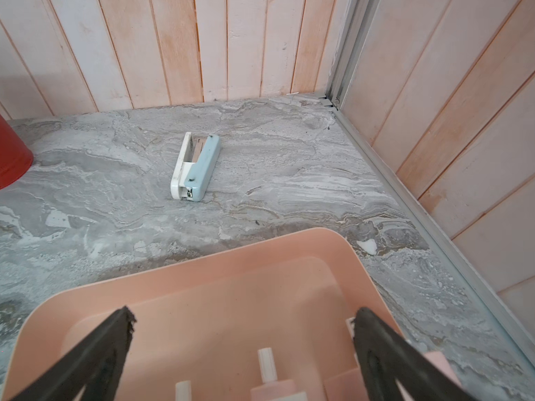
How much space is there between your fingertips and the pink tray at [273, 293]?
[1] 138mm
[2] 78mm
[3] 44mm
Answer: [1]
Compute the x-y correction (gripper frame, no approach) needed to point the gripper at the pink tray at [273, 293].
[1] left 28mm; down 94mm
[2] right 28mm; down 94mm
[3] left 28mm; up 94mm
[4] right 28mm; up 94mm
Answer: [2]
